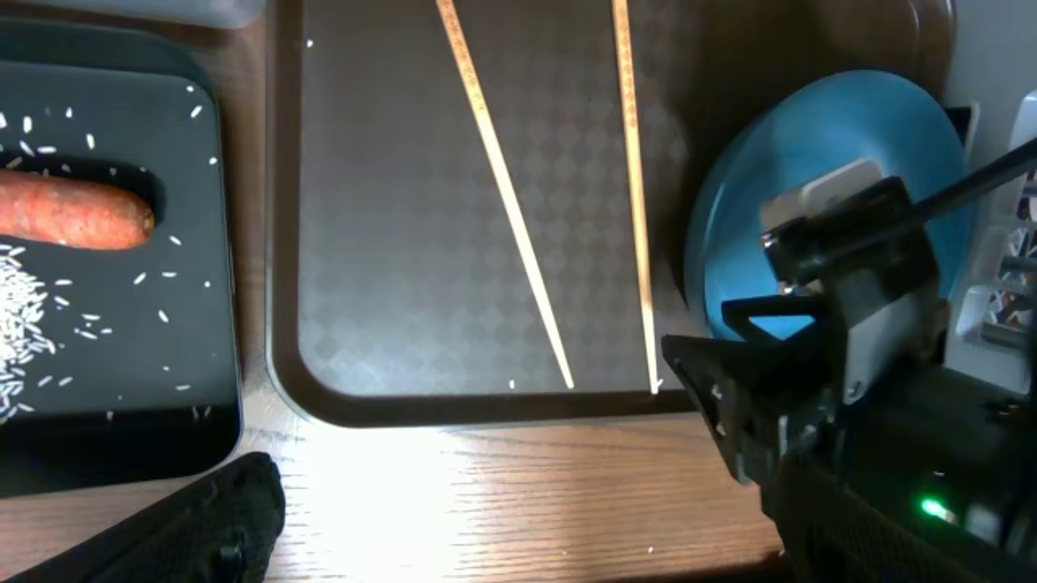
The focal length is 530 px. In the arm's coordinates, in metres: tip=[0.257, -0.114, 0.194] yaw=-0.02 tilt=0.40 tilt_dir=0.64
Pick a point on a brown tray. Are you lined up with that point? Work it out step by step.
Brown tray: pixel (405, 329)
Spot straight below the gripper: (401, 279)
Error right in the picture: about 0.001 m
Error up in the picture: about -0.028 m
Picture right, in the arm's axes = (cos(yaw), sin(yaw)) = (cos(-0.02), sin(-0.02)) = (1.000, -0.020)
Picture up, in the arm's axes = (-sin(yaw), cos(yaw)) = (0.020, 1.000)
Move = error right * picture right + error up * picture up = 0.001 * (1.000, -0.020) + (-0.028) * (0.020, 1.000) = (0.000, -0.028) m
Goal = tip + move = (0.257, -0.114) + (0.000, -0.028) = (0.257, -0.142) m
Length of the move = sqrt(0.000^2 + (-0.028)^2) = 0.028 m
Lined up (within 0.02 m)? 0.028 >= 0.02, so no
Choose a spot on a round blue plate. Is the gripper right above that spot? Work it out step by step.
Round blue plate: pixel (862, 114)
Spot straight below the gripper: (401, 279)
Error right in the picture: about 0.273 m
Error up in the picture: about 0.093 m
Picture right, in the arm's axes = (cos(yaw), sin(yaw)) = (cos(-0.02), sin(-0.02)) = (1.000, -0.020)
Picture up, in the arm's axes = (-sin(yaw), cos(yaw)) = (0.020, 1.000)
Move = error right * picture right + error up * picture up = 0.273 * (1.000, -0.020) + 0.093 * (0.020, 1.000) = (0.275, 0.088) m
Goal = tip + move = (0.257, -0.114) + (0.275, 0.088) = (0.532, -0.026) m
Length of the move = sqrt(0.275^2 + 0.088^2) = 0.289 m
Lined up (within 0.02 m)? 0.289 >= 0.02, so no
